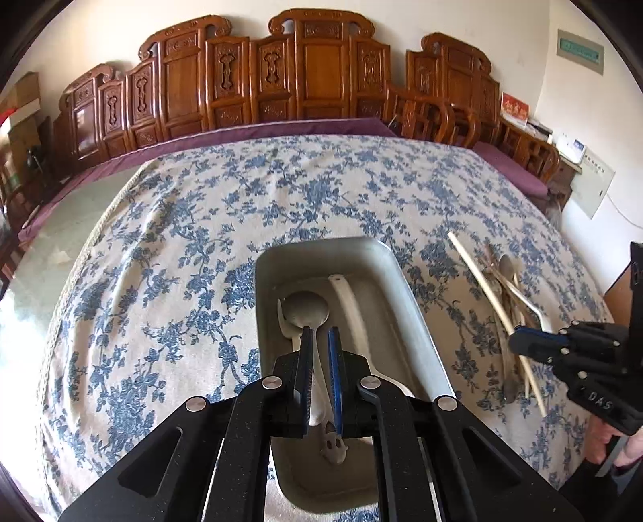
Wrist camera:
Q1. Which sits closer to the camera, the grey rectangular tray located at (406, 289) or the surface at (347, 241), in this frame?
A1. the grey rectangular tray located at (406, 289)

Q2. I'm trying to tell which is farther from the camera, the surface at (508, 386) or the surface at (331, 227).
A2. the surface at (331, 227)

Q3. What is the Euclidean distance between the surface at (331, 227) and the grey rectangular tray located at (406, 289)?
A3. approx. 15.8 cm

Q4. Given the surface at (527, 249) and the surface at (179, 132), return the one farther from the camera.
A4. the surface at (179, 132)

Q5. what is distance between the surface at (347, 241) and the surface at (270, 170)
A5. approx. 28.1 cm

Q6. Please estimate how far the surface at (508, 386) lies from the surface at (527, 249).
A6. approx. 27.6 cm

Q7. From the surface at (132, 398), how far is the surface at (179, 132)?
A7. approx. 128.4 cm

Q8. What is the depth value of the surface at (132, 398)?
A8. approx. 16.1 cm

